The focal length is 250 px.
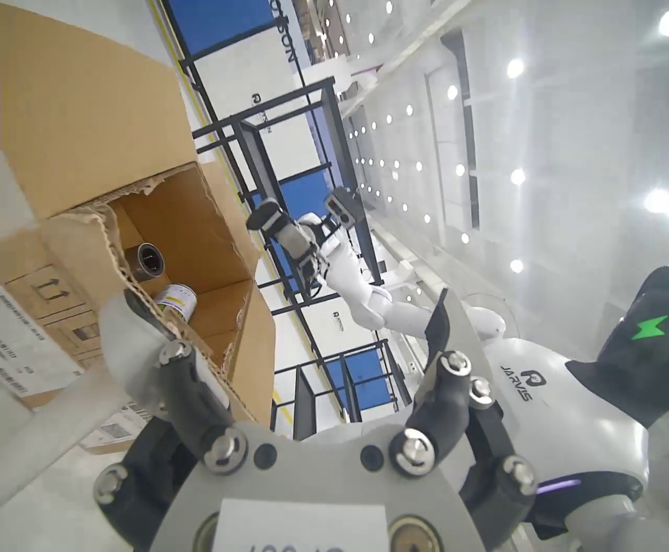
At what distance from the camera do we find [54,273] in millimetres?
153

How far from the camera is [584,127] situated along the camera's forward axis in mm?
3161

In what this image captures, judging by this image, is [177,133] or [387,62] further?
[387,62]

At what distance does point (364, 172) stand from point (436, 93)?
217.6 centimetres

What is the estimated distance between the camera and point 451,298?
11.1 cm

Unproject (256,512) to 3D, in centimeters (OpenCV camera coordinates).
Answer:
(-1.3, 4.8, 5.0)

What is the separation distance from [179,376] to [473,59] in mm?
6059

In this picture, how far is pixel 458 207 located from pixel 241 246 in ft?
20.46

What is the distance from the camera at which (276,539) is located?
4.6 cm

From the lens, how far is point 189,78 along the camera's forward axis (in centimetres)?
232.8

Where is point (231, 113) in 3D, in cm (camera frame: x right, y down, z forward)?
(-90.3, -170.9, 250.2)

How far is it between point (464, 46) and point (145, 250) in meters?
6.08

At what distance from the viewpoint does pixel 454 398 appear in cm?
7.1

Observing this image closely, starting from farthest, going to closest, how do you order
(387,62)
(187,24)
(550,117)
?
(387,62)
(550,117)
(187,24)

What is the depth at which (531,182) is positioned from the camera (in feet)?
13.40

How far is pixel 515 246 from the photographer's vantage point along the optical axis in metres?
4.78

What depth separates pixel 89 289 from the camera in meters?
0.16

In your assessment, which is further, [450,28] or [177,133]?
[450,28]

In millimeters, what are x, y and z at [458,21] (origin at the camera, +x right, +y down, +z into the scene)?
(2247, -4186, 3682)

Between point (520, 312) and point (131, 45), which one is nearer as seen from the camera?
point (131, 45)

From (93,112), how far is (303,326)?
10.966 ft

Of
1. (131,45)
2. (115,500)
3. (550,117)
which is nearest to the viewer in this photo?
(115,500)

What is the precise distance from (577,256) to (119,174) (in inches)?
226.77
